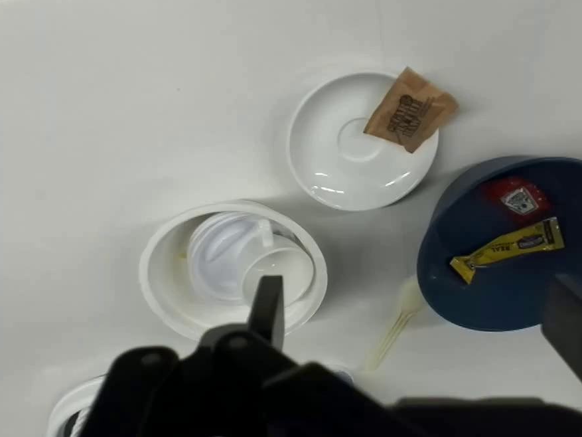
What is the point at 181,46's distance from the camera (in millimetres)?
364

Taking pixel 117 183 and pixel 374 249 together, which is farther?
pixel 374 249

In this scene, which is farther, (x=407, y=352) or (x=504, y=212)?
(x=407, y=352)

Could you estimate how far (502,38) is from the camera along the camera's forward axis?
360 millimetres

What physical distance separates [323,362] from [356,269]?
13.8 centimetres

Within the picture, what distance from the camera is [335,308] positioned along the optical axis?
511 millimetres

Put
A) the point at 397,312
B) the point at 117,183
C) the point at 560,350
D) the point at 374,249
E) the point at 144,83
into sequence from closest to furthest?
the point at 560,350
the point at 144,83
the point at 117,183
the point at 374,249
the point at 397,312

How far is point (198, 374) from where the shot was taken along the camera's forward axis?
112mm

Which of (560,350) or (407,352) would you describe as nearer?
(560,350)

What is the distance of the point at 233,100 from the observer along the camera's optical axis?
386 mm

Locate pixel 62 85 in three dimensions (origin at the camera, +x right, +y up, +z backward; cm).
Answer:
(-17.0, 9.9, -37.9)

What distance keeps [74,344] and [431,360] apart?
39.7 centimetres

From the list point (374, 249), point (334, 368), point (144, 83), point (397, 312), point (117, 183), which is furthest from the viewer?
point (334, 368)

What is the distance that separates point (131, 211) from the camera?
44.0 cm

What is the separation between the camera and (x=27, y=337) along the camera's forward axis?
0.518 m

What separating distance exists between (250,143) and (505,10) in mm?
218

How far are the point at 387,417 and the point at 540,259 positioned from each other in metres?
0.440

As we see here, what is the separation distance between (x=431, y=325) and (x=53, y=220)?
15.48 inches

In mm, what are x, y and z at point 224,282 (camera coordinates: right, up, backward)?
(-58, -57, -436)

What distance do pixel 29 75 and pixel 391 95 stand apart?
0.878 ft

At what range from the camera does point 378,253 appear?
0.472 m

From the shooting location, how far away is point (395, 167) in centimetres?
41.1

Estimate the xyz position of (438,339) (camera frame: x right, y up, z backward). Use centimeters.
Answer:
(17.0, -13.9, -54.6)
